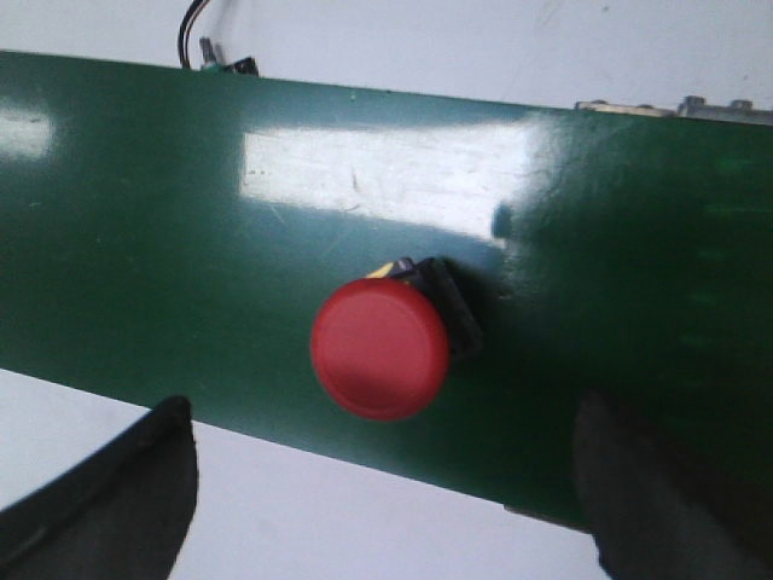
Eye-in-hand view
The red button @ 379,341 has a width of 3.9 cm.
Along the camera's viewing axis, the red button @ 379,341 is 16.2 cm out.
